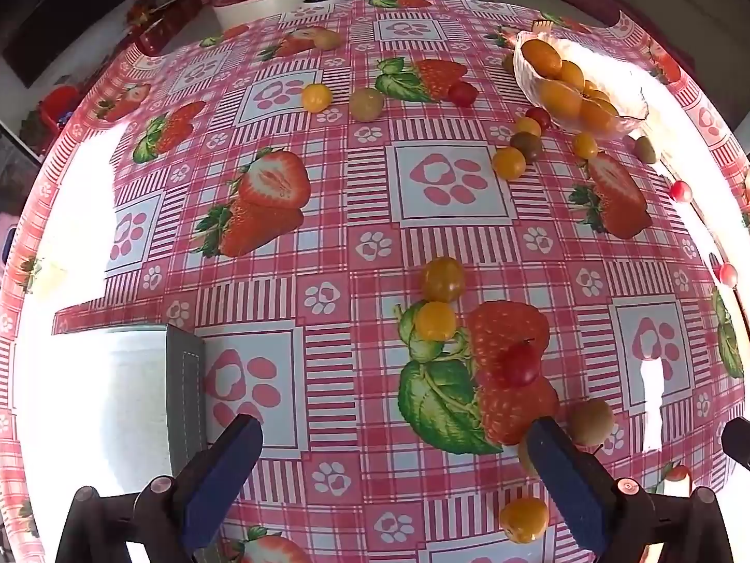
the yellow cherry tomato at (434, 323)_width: 2 cm.
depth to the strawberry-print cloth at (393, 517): 14 cm.
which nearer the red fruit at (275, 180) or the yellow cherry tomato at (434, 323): The yellow cherry tomato.
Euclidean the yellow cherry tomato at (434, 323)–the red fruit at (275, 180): 14 cm.
